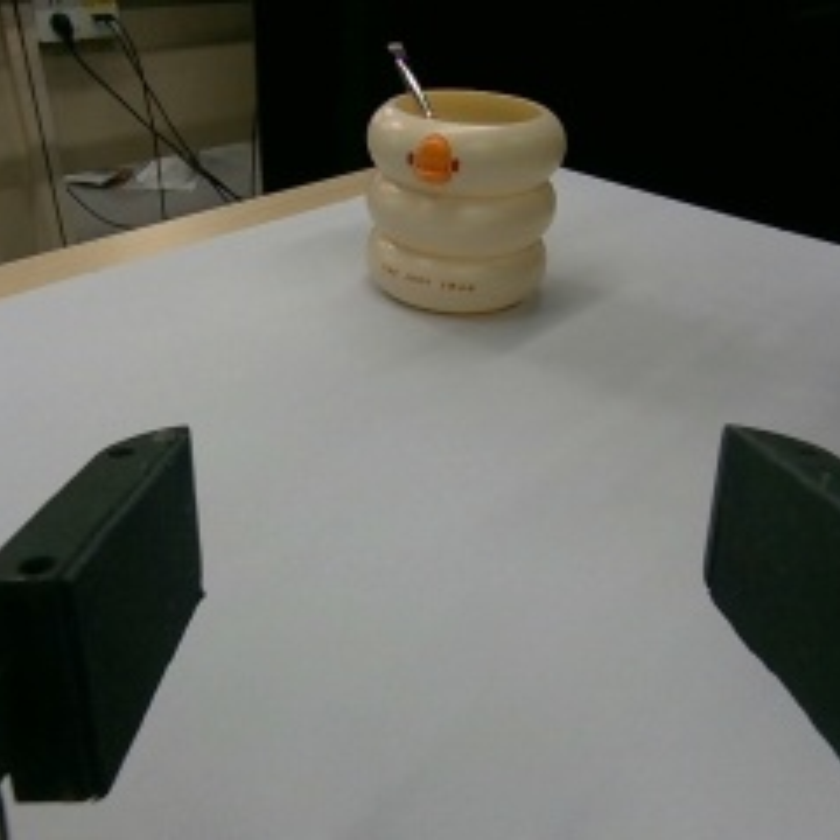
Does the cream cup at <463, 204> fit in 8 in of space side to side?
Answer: yes
